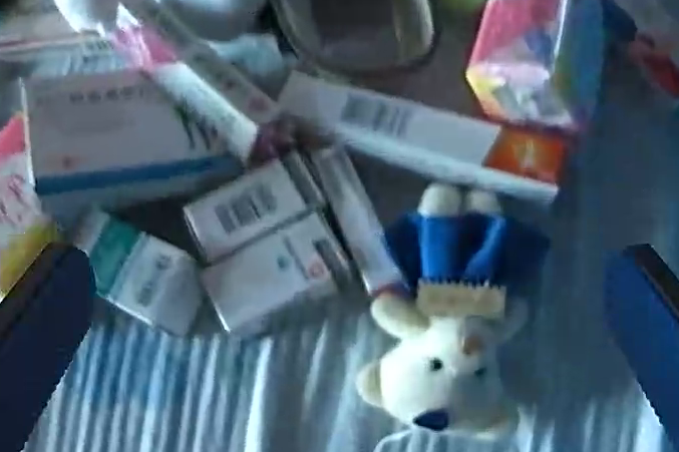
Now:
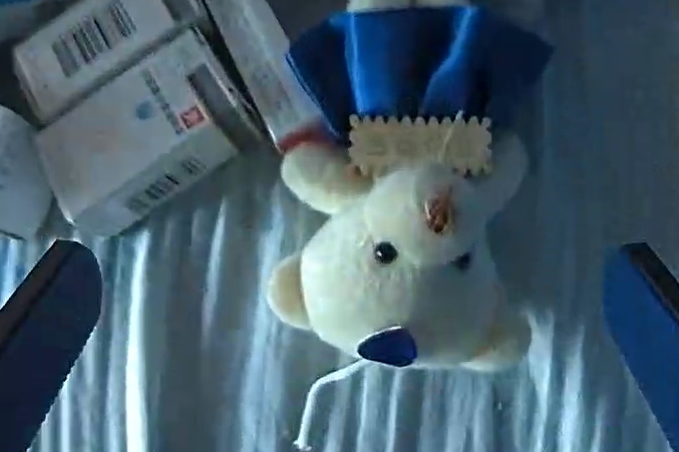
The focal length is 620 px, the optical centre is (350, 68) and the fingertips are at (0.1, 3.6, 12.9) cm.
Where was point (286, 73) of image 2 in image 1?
[378, 246]
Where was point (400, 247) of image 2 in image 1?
[445, 362]
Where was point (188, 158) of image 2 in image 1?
[308, 295]
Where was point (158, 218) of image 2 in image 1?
[278, 330]
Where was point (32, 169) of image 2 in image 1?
[196, 292]
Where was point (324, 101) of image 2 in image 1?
[402, 267]
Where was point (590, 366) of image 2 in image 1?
[557, 445]
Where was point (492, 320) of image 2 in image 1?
[496, 408]
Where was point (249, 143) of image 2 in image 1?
[347, 288]
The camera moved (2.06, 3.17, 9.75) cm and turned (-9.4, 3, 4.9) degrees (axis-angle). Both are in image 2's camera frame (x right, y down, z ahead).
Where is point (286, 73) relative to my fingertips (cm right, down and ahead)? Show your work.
Same point in image 1: (378, 246)
Lens distortion: small
With the camera's turn undone = (378, 246) rotated by (9.4, -3, -4.9) degrees = (355, 138)
Parallax in x = 355 - 286 = 69 px
Pixels from centre = 355 - 350 = 5 px
Depth = (focal length · move right - pixels from centre · move ahead) / parallax = (620 · 2.06 - 5 · 9.75) / 69 = (1277.2 - 48.75) / 69 = 1228.45 / 69 = 17.8 cm
Right of the camera = (x - centre x) · depth / focal length = (286 - 350) · 17.8 / 620 = -1.8 cm
Down from the camera = (y - centre y) · depth / focal length = (73 - 68) · 17.8 / 620 = 0.1 cm
From the fingertips = (right, down, depth) - fingertips = (-1.8, 0.1, 17.8) - (0.1, 3.6, 12.9) = (-1.9, -3.5, 4.9) cm
If I closed now, would that point be between the fingertips? no
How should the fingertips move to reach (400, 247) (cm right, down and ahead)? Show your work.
Same point in image 1: (445, 362)
Lens distortion: too large to triangulate
Estimated depth ≈ 13.3 cm
Right of the camera ≈ 1.1 cm
Down from the camera ≈ 4.0 cm
From the fingertips = (right, down, depth) - fingertips = (1.1, 4.0, 13.3) - (0.1, 3.6, 12.9) = (1.0, 0.4, 0.4) cm
If I closed now, would that point be between the fingertips? yes
